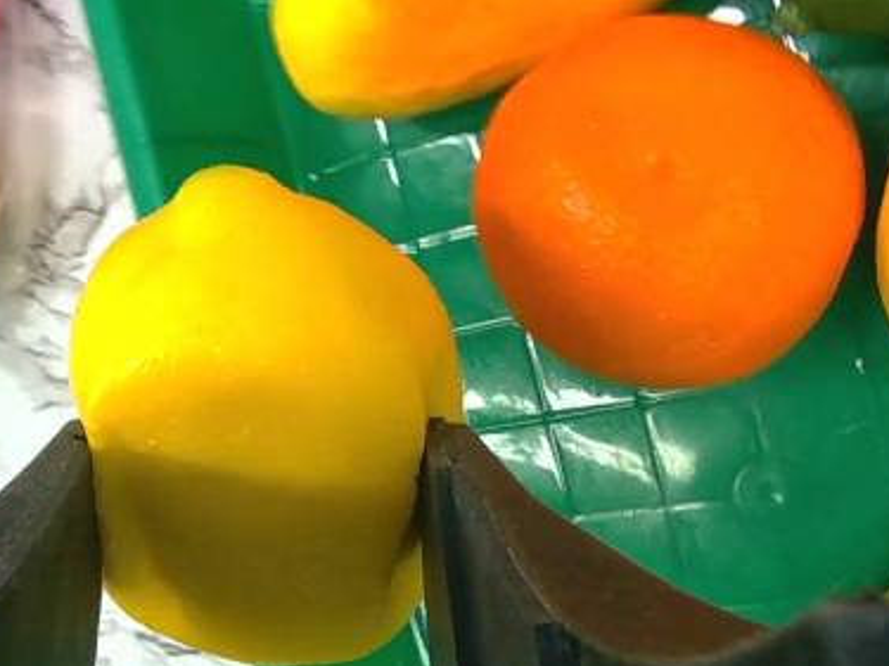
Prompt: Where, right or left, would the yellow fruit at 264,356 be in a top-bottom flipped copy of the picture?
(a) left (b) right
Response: a

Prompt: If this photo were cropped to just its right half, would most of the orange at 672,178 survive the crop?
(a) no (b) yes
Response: b

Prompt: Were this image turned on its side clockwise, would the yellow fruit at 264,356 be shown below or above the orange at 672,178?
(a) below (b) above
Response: b

